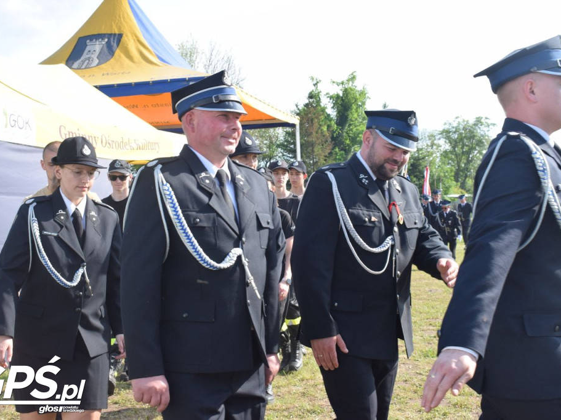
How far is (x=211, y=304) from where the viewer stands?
7.85ft

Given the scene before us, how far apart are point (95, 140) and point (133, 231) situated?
5.17 meters

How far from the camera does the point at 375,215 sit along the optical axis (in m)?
3.16

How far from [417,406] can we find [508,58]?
369 cm

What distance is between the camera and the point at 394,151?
3.20 meters

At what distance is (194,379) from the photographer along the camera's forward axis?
7.62ft

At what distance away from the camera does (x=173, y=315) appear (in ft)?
7.74

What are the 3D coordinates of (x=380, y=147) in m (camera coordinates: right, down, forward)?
(0.60, -0.38, 3.23)

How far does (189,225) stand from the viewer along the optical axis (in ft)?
7.89

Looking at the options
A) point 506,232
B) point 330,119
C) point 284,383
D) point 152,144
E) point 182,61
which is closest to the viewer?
point 506,232

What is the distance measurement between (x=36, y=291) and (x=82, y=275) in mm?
304

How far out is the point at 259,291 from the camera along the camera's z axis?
8.57 ft

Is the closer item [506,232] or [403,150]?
[506,232]

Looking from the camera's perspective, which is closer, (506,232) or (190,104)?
(506,232)

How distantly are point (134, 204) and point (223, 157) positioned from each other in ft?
1.58

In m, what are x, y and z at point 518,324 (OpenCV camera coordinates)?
(0.88, 0.43, 2.01)

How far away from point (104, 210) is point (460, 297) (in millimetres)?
2656

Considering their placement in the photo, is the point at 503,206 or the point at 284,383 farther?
the point at 284,383

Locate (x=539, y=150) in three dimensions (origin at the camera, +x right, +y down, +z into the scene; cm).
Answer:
(99, -23, 207)

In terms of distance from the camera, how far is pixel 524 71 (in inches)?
86.0

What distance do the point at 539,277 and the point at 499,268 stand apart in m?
0.27

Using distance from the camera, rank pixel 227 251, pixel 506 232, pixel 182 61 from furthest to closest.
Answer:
pixel 182 61 → pixel 227 251 → pixel 506 232

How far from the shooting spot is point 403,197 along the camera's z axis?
11.3 feet
